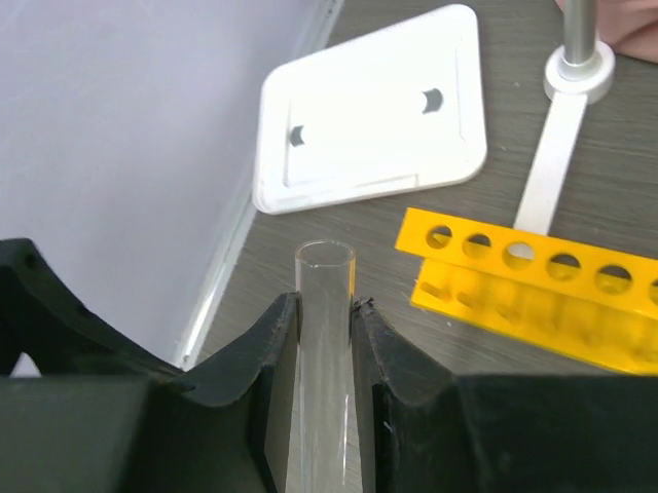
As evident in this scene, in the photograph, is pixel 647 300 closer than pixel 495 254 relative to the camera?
Yes

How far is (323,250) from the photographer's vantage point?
145 mm

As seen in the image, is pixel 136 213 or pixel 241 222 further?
pixel 241 222

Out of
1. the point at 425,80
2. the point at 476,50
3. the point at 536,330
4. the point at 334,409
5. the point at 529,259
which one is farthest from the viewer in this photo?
the point at 425,80

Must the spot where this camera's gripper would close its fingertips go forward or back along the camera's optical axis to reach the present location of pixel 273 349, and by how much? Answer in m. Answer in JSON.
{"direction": "back", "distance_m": 0.052}

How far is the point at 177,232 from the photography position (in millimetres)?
605

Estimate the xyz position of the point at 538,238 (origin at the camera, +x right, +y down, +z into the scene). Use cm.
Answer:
(15.6, -0.6, 32.8)

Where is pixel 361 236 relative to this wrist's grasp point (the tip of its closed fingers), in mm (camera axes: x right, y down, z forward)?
(39, -31, 358)

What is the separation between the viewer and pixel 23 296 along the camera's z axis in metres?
0.176

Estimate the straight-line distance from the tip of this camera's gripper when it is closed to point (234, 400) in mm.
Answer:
88

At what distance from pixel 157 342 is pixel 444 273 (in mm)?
430

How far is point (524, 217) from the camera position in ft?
1.326

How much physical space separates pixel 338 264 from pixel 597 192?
0.355m

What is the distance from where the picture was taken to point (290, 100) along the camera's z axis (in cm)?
61.1

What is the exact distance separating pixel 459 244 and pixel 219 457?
1.069ft

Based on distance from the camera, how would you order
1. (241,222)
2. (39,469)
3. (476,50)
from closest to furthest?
(39,469) < (476,50) < (241,222)

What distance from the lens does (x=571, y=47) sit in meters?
0.377

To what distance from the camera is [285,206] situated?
1.836 ft

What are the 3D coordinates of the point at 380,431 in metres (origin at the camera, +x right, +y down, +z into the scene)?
(0.009, 0.033, 0.079)

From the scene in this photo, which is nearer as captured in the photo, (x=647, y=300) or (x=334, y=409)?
(x=334, y=409)

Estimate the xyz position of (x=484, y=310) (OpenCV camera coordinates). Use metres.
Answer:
(0.143, 0.059, 0.407)

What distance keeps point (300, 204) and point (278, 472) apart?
1.496 ft

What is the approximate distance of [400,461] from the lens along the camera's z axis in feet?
0.196

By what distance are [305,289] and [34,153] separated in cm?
43.5

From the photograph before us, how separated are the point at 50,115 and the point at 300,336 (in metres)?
0.436

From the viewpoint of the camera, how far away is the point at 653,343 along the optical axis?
33.8 cm

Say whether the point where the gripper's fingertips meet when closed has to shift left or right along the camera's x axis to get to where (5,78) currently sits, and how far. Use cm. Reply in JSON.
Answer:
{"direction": "left", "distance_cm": 29.8}
